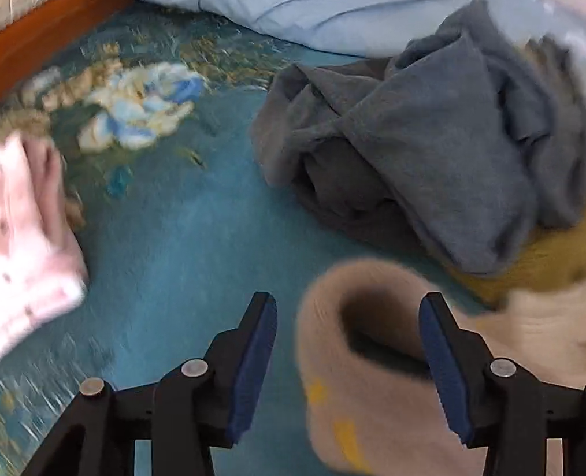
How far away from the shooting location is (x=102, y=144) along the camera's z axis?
15.02 inches

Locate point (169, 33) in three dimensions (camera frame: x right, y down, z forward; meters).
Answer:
(-0.245, -0.370, 0.555)

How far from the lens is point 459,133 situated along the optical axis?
0.19 meters

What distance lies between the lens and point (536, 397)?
58 millimetres

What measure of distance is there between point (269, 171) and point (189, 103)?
218mm

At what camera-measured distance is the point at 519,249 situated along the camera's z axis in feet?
0.71

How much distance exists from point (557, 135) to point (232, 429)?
28.1 cm

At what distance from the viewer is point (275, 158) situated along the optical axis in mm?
267

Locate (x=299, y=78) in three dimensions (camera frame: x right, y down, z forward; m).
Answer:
(0.003, -0.122, 0.255)

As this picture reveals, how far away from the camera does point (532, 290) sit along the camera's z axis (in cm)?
22.4

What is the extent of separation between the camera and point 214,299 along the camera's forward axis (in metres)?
0.27

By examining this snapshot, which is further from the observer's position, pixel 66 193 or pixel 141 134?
pixel 141 134

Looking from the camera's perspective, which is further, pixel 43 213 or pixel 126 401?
pixel 43 213

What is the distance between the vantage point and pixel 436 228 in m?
0.21

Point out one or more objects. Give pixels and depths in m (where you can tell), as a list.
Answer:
- teal floral blanket [185, 229]: 0.305 m
- beige sweater [376, 397]
- crumpled grey garment [422, 160]: 0.194 m

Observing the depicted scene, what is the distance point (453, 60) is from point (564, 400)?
0.18 m

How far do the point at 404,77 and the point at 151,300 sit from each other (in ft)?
0.80

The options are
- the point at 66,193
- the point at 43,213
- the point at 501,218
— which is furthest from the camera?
the point at 66,193
